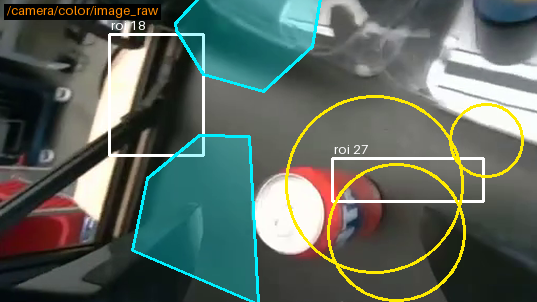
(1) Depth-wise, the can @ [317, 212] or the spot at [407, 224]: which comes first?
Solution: can @ [317, 212]
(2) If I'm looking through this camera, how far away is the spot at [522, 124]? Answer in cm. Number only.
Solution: 25.9
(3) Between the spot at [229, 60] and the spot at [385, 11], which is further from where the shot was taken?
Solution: spot at [229, 60]
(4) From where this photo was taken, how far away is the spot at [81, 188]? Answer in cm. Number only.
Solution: 56.7
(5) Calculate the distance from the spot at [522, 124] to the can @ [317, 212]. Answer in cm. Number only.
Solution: 18.5
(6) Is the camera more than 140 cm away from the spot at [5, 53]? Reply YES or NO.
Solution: YES
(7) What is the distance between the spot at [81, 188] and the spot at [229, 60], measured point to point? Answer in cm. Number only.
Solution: 34.3
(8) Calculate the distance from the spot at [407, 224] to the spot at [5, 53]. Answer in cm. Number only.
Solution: 227.3
